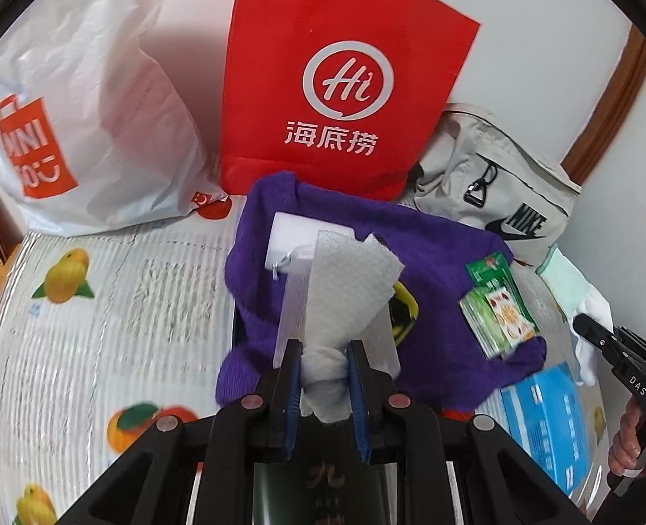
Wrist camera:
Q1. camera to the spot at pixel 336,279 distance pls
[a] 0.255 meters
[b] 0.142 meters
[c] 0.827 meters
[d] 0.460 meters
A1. b

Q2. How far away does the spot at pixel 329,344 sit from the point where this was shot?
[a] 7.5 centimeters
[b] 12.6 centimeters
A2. b

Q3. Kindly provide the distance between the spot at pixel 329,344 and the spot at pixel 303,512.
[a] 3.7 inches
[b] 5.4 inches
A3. a

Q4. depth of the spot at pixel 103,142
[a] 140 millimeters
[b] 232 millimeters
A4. a

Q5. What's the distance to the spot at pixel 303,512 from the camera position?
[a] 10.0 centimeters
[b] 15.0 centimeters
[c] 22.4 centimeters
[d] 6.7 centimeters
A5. a

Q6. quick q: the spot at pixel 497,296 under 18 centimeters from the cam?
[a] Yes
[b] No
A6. b

